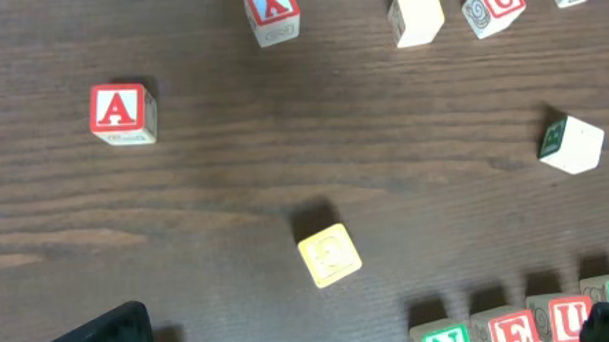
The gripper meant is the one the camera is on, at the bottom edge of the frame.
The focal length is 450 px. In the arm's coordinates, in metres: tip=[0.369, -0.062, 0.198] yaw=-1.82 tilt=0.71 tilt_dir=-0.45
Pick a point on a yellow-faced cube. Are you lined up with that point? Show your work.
Yellow-faced cube: at (330, 257)
Where the gripper would land, going straight down: (304, 295)
Offset right in the picture ~ 0.013 m
Offset up in the picture ~ 0.024 m
Picture right, in the arm's axes = (cos(yaw), sin(yaw)) = (cos(-1.82), sin(-1.82)) = (-0.247, -0.969)
Picture up, in the arm's axes = (-sin(yaw), cos(yaw)) = (0.969, -0.247)
Move = offset right * picture right + offset up * picture up = 0.013 * (-0.247, -0.969) + 0.024 * (0.969, -0.247) = (0.020, -0.019) m
Goal = tip + move = (0.369, -0.062) + (0.020, -0.019) = (0.389, -0.081) m
Length of the move = sqrt(0.020**2 + (-0.019)**2) = 0.028 m
Lined up (within 0.02 m)? 0.028 >= 0.02, so no
